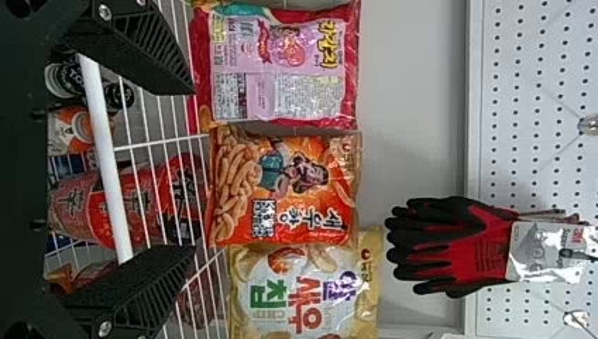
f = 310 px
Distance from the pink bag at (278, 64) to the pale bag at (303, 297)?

approximately 32.0 centimetres

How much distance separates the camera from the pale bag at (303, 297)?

approximately 43.7 centimetres

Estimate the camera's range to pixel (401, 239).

approximately 37.9 centimetres

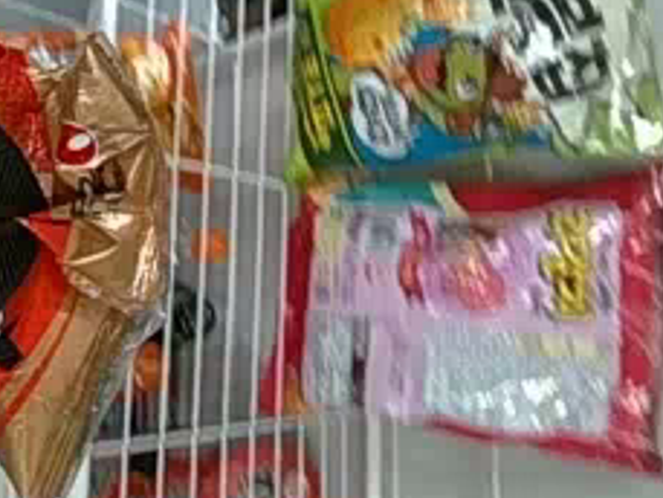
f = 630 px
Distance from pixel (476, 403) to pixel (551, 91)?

approximately 18.6 centimetres

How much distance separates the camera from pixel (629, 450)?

approximately 38.4 centimetres

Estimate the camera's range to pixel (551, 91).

approximately 38.4 centimetres

